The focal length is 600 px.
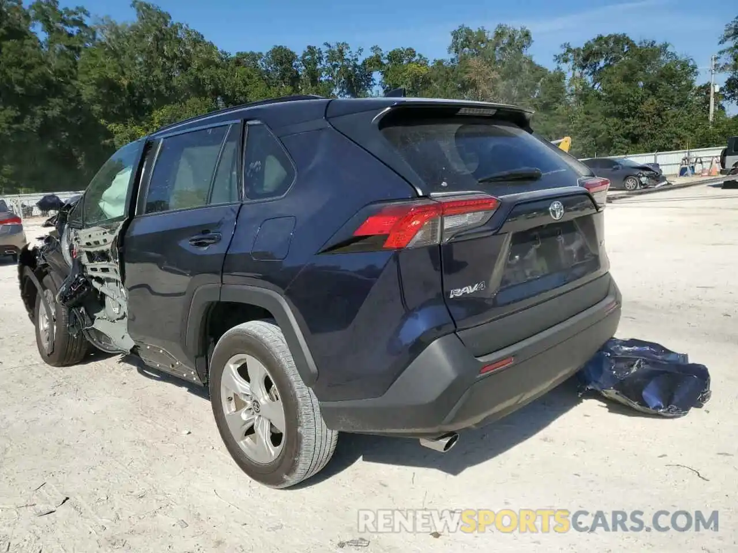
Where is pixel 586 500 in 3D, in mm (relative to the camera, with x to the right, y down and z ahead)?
(1018, 1050, 2807)

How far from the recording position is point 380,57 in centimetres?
6944

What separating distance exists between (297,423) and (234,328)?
24.2 inches

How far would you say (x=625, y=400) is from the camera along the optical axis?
3.58 metres

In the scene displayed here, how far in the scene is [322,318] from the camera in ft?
8.54

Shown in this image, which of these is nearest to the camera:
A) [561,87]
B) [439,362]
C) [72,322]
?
[439,362]

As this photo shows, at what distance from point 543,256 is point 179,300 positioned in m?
2.01

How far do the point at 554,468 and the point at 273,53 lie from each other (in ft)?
236

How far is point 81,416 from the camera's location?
13.7 feet

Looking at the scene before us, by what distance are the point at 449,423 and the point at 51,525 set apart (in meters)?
1.99

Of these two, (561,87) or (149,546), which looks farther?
(561,87)

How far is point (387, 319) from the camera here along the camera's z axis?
8.05 ft

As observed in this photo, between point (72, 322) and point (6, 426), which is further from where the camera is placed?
point (72, 322)

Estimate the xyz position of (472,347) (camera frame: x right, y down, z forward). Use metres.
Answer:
(0.43, 0.29, 2.50)

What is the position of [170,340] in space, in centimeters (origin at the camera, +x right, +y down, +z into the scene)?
(-119, 39, 360)

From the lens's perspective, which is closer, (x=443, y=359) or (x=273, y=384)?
(x=443, y=359)

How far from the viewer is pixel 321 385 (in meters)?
2.66

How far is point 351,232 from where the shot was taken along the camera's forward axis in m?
2.50

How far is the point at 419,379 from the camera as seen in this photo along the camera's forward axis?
8.00 ft

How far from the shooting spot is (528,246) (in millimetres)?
2781

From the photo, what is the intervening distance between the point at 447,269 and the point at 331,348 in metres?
0.60

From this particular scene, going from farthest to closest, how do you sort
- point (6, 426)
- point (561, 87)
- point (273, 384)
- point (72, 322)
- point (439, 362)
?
1. point (561, 87)
2. point (72, 322)
3. point (6, 426)
4. point (273, 384)
5. point (439, 362)

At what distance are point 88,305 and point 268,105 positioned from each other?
2.63 meters
